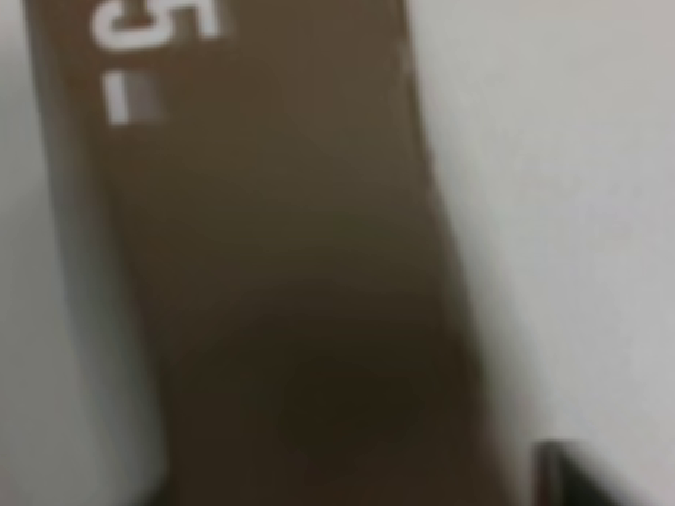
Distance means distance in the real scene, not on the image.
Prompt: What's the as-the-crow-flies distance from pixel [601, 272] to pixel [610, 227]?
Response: 7mm

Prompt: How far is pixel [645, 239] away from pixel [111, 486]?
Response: 88mm

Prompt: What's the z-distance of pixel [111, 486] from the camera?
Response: 128mm

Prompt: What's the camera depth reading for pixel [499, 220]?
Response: 136mm

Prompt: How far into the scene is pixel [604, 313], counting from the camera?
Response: 135mm

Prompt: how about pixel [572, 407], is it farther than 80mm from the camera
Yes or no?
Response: Yes

